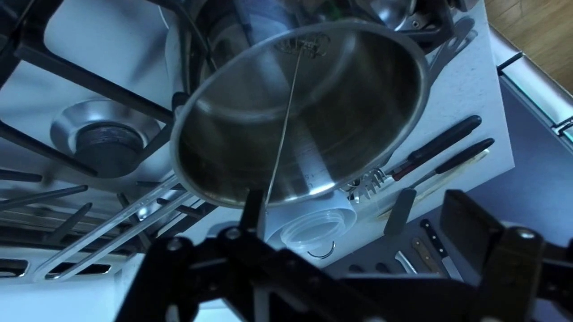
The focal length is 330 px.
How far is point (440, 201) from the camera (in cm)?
86.3
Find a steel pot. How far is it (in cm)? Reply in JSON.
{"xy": [371, 89], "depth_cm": 27.1}
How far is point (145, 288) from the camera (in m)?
0.09
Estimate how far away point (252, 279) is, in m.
0.10
